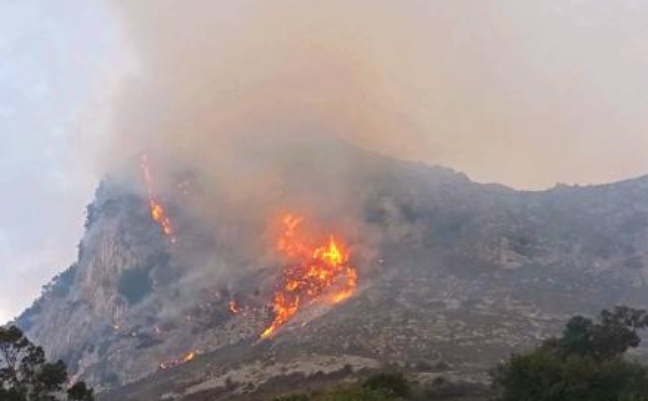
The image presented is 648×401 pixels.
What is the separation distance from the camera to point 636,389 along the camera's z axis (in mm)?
76100

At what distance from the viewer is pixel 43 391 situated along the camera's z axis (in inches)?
2767

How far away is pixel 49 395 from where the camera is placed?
2757 inches

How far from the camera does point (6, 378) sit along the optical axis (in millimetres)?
70424

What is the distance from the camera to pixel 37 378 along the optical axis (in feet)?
232

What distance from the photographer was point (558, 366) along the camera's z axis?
267ft

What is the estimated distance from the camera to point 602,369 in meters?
80.4

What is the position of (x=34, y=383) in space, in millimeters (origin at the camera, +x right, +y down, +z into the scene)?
(-28533, 18126, 70300)

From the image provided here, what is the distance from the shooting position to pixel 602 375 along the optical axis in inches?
3116

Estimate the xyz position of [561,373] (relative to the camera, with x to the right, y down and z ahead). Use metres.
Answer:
(25.16, 18.45, 79.50)

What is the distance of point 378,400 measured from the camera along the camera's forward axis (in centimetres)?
4553

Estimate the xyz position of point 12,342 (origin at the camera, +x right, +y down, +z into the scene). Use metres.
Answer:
(-30.59, 13.98, 69.89)
